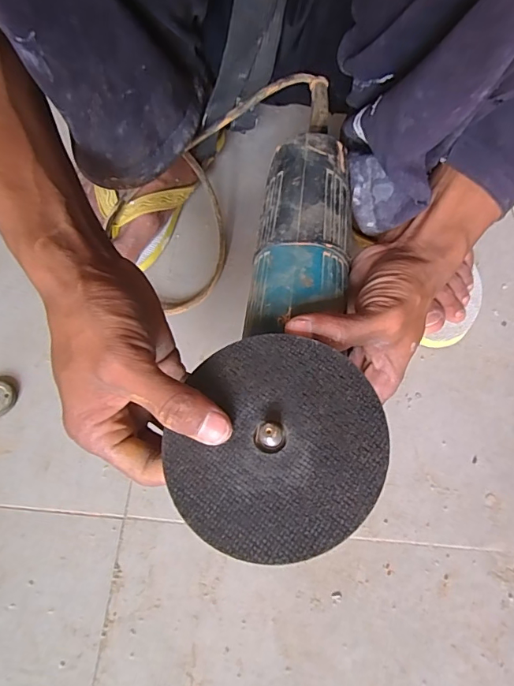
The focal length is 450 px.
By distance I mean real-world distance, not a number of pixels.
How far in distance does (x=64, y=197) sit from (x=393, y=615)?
35.0 centimetres

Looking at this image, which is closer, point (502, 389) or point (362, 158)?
point (362, 158)

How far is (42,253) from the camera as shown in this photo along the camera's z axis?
0.708ft

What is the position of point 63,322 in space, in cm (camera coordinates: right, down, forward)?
(-8.9, -0.9, 20.4)

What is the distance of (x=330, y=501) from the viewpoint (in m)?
0.193

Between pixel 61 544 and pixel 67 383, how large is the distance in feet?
0.602

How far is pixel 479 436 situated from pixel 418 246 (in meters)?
0.196

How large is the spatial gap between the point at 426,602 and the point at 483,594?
0.045m

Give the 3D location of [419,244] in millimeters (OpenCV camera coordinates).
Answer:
(98, -60, 273)

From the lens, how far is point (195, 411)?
20.2 centimetres

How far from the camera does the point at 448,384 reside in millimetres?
404

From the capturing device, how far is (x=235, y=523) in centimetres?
19.6

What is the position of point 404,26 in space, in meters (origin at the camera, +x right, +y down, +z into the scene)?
(0.063, -0.137, 0.193)

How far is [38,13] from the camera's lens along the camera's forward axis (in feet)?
0.645

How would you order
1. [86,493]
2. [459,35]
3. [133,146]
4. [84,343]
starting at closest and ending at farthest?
[459,35] < [84,343] < [133,146] < [86,493]

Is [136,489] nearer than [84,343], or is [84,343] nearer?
[84,343]

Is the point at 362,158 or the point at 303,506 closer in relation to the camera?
the point at 303,506

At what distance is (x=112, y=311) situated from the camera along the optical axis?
20.0 centimetres

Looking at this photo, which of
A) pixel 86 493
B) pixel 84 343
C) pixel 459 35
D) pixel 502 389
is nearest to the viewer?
pixel 459 35

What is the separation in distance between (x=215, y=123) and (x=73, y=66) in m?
0.164

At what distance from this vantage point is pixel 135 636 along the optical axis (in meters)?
0.306

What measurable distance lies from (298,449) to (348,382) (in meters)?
0.040

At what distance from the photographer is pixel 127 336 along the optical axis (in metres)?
0.197
